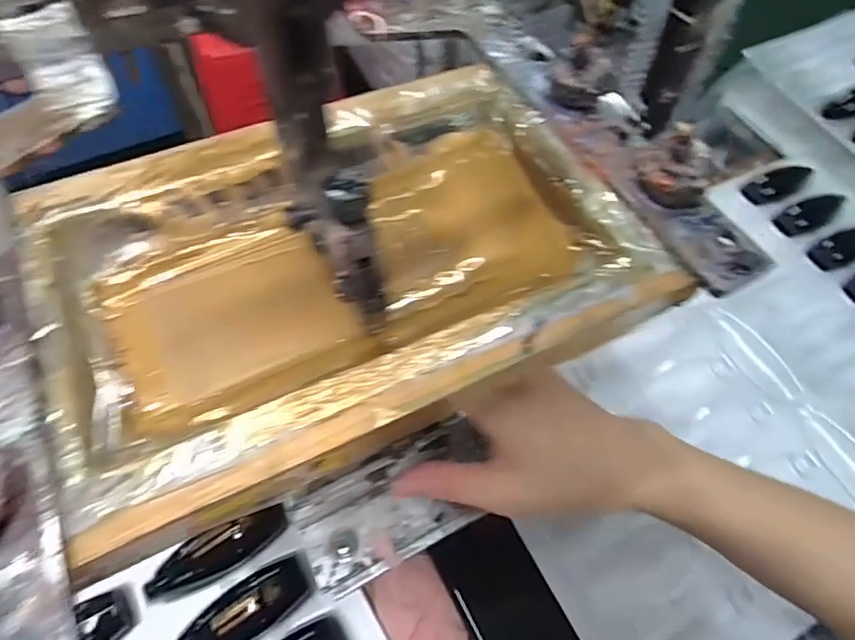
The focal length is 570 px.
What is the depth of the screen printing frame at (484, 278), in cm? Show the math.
Opposite edges: (69, 563), (696, 282)
Actual size ~ 29.1 cm
Size in pixels = sqrt((696 - 69)**2 + (563 - 282)**2) = 687 px
Distance from the camera = focal length * actual size / size in pixels = 570 * 29.1 / 687 = 24.1 cm
